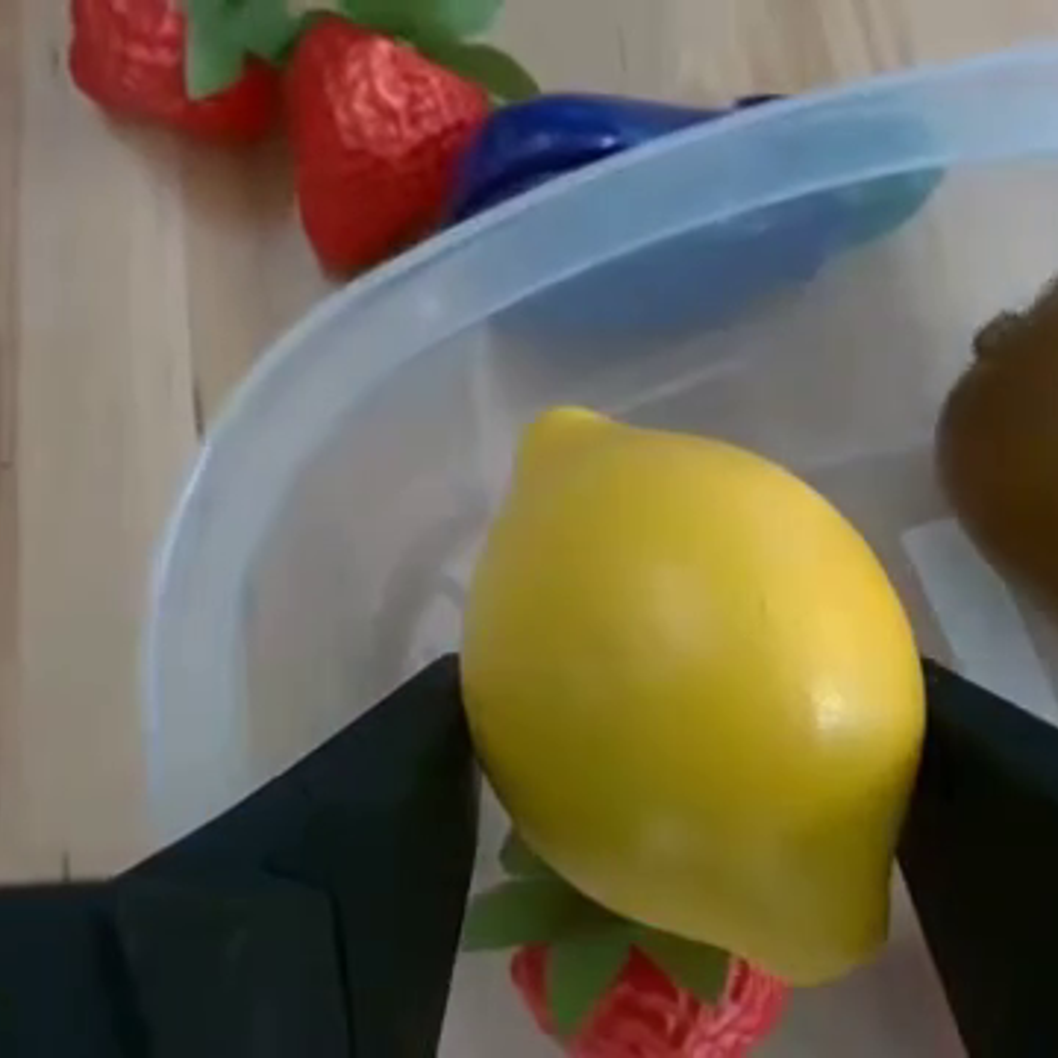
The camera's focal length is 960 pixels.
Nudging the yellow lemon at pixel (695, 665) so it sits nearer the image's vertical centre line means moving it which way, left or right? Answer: left
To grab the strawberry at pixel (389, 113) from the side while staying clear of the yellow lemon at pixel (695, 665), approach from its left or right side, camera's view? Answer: left
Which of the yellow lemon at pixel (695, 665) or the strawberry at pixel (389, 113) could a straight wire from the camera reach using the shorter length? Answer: the yellow lemon
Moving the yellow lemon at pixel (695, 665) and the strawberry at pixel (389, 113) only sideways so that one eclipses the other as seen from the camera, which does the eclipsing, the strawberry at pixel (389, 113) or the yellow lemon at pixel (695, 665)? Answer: the yellow lemon
